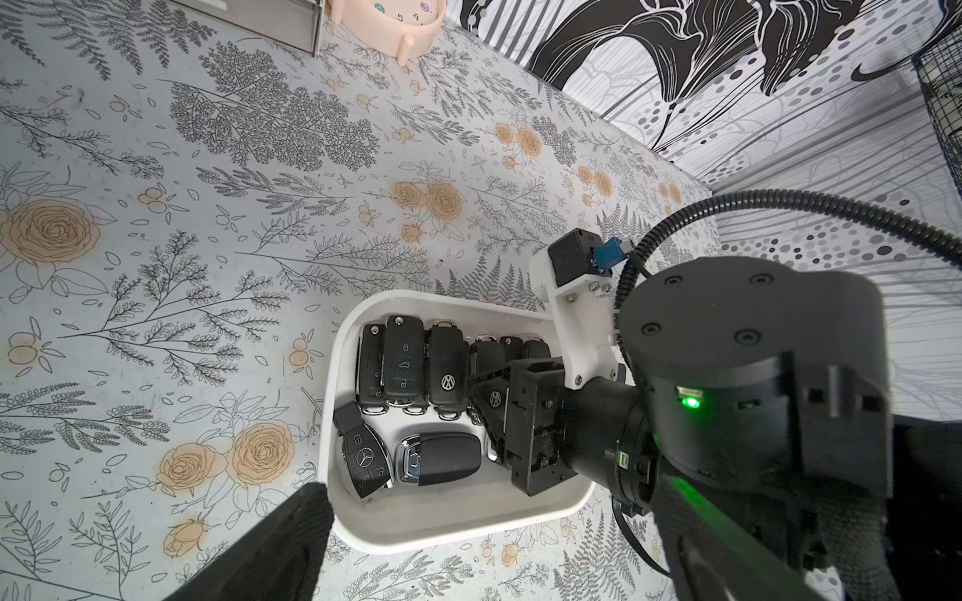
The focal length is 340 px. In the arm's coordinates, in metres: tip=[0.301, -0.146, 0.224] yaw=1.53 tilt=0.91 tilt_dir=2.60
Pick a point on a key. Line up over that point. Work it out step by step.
Key: pixel (447, 366)
Going straight down, the gripper lands at: (348, 443)
Offset right in the image ≈ 0.073 m
Offset up in the image ≈ 0.057 m
Image right, in the arm's axes = (cos(yaw), sin(yaw)) = (cos(1.53), sin(1.53)) = (0.041, 0.999)
Image up, in the arm's axes = (-sin(yaw), cos(yaw)) = (-0.999, 0.041)
Move = offset right × image right + offset up × image up = 0.073 × (0.041, 0.999) + 0.057 × (-0.999, 0.041) = (-0.054, 0.075) m
New position = tip + move = (0.301, -0.146) + (-0.054, 0.075) = (0.247, -0.071) m
Distance to move = √((-0.054)² + 0.075²) = 0.092 m
Lined up already (within 0.02 m)? 0.092 ≥ 0.02, so no
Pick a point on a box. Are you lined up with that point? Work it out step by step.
Box: pixel (458, 525)
Going straight down, the gripper lands at: (348, 443)
Offset right in the image ≈ 0.075 m
Offset up in the image ≈ -0.053 m
Image right, in the arm's axes = (cos(yaw), sin(yaw)) = (cos(1.53), sin(1.53)) = (0.041, 0.999)
Image up, in the arm's axes = (-sin(yaw), cos(yaw)) = (-0.999, 0.041)
Move = offset right × image right + offset up × image up = 0.075 × (0.041, 0.999) + (-0.053) × (-0.999, 0.041) = (0.056, 0.073) m
New position = tip + move = (0.301, -0.146) + (0.056, 0.073) = (0.357, -0.073) m
Distance to move = √(0.056² + 0.073²) = 0.092 m
Lined up (within 0.02 m)? 0.092 ≥ 0.02, so no
